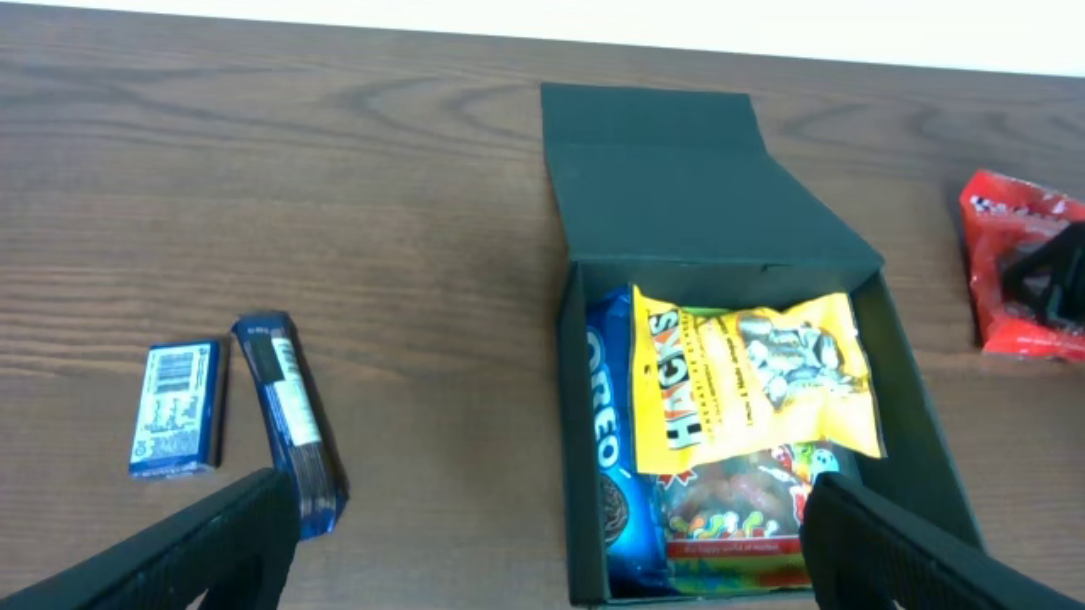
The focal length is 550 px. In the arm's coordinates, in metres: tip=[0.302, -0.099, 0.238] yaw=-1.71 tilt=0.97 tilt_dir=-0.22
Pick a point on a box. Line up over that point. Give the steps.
Box: at (695, 222)
Spot straight below the gripper: (490, 579)
Gap right in the image ~ 0.122 m
Gap up in the image ~ 0.213 m
Image right, in the arm's axes = (cos(yaw), sin(yaw)) = (cos(-1.71), sin(-1.71)) = (-0.139, -0.990)
Image up, in the arm's axes = (-sin(yaw), cos(yaw)) = (0.990, -0.139)
Move = gap right * image right + gap up * image up = 0.122 * (-0.139, -0.990) + 0.213 * (0.990, -0.139) = (0.194, -0.150) m
Goal = tip + move = (0.302, -0.099) + (0.194, -0.150) = (0.496, -0.249) m
Length of the move = sqrt(0.194**2 + (-0.150)**2) = 0.245 m
Lined up to begin with (within 0.02 m)? 0.245 >= 0.02, so no
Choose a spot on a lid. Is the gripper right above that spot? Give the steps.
Lid: at (675, 192)
Spot straight below the gripper: (490, 579)
Gap right in the image ~ 0.119 m
Gap up in the image ~ 0.256 m
Image right, in the arm's axes = (cos(yaw), sin(yaw)) = (cos(-1.71), sin(-1.71)) = (-0.139, -0.990)
Image up, in the arm's axes = (-sin(yaw), cos(yaw)) = (0.990, -0.139)
Move = gap right * image right + gap up * image up = 0.119 * (-0.139, -0.990) + 0.256 * (0.990, -0.139) = (0.237, -0.153) m
Goal = tip + move = (0.302, -0.099) + (0.237, -0.153) = (0.539, -0.252) m
Length of the move = sqrt(0.237**2 + (-0.153)**2) = 0.282 m
Lined up (within 0.02 m)? 0.282 >= 0.02, so no
